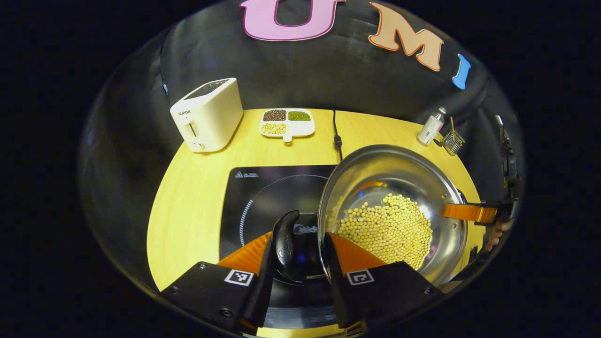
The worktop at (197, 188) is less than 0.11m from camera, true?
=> no
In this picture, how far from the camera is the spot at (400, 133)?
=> approximately 44.1cm
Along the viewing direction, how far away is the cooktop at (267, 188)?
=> approximately 23.2cm
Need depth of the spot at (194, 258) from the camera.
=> approximately 17.1cm
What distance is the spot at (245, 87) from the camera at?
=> approximately 39.6cm
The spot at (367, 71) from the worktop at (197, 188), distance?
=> approximately 58.9cm
